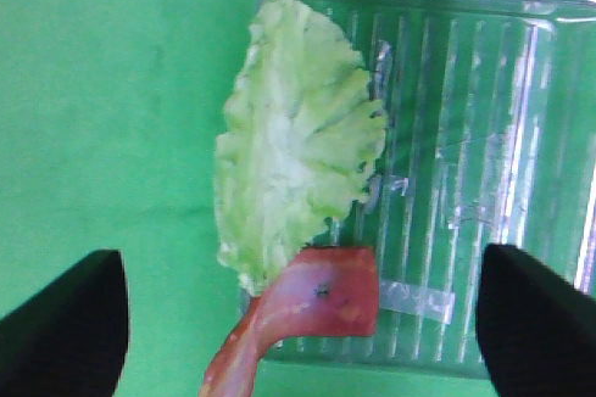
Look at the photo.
Is the gripper going to be short of the lettuce even after moving 7.7 in in the direction it points? True or false?
False.
Is the closest approach of the TCP's axis to the lettuce within 0.35 in? True or false?
False.
